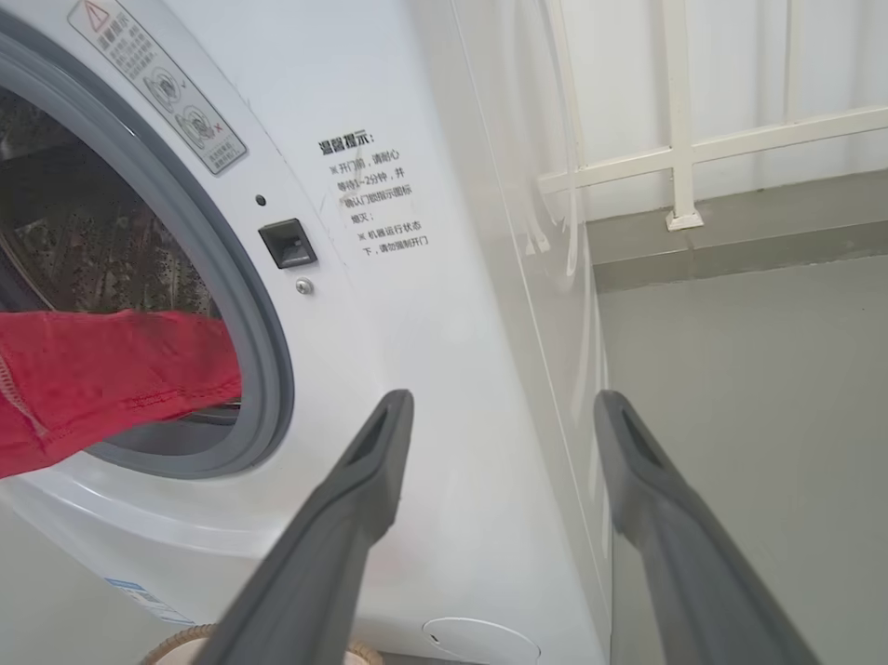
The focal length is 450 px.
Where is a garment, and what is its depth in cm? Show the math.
Pixel: (60, 386)
Endpoints: (30, 312), (72, 455)
Apparent size = sqrt((72 - 30)^2 + (455 - 312)^2) = 149 px
Real size: about 8.0 cm
Distance = focal length * real size / apparent size = 450 * 8.0 / 149 = 24.2 cm
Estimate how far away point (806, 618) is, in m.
0.393
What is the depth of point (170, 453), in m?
0.339
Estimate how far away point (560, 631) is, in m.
0.320
